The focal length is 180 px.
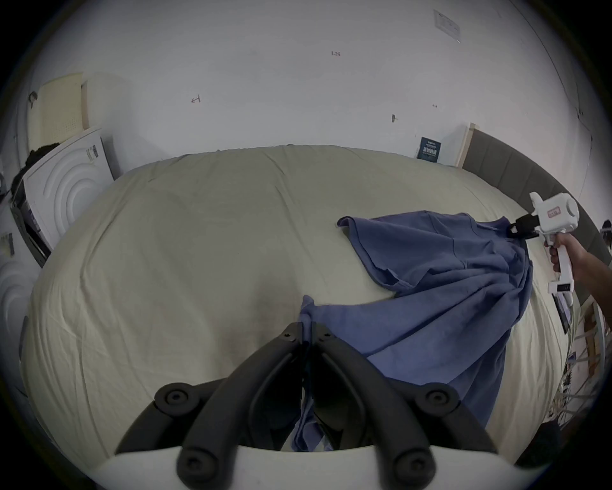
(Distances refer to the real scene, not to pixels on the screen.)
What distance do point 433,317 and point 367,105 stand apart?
37.04 inches

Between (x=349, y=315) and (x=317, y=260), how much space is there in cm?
8.6

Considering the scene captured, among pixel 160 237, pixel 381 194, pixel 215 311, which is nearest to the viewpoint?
pixel 215 311

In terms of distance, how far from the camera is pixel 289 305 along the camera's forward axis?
19.0 cm

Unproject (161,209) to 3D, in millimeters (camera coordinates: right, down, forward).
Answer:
(-320, -80, 313)

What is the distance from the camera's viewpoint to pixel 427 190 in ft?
1.484

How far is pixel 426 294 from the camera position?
191mm

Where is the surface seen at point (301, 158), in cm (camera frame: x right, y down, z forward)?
(-1.7, -29.1, 55.8)

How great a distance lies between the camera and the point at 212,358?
0.457 feet

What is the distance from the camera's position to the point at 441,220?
0.302 meters

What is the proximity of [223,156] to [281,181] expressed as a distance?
1.200 feet

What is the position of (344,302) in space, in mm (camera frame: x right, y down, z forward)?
(43, 64, 195)

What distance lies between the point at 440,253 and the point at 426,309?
0.381ft

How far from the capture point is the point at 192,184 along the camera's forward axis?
1.307ft

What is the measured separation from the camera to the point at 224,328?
6.43 inches

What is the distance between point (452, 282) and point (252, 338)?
10.58 inches

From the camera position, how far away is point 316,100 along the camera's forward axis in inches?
25.75

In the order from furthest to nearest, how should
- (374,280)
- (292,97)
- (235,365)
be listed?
(292,97) > (374,280) > (235,365)

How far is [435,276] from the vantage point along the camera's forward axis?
0.206 meters

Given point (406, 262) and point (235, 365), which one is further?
point (406, 262)

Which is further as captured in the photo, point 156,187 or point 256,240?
point 156,187

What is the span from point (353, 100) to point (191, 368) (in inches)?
40.55

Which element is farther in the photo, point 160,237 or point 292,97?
point 292,97
